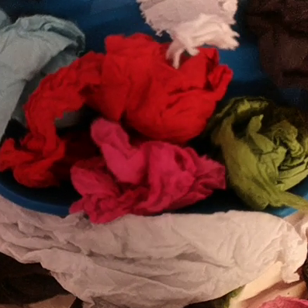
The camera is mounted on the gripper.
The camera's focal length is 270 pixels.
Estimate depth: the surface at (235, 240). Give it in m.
around 0.063 m
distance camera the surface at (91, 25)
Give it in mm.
around 77 mm
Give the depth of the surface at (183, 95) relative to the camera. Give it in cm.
around 5.8 cm
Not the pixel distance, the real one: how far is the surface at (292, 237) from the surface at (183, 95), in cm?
around 5.0 cm
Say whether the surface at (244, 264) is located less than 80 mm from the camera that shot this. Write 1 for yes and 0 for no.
1
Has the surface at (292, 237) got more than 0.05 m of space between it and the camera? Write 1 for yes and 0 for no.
1
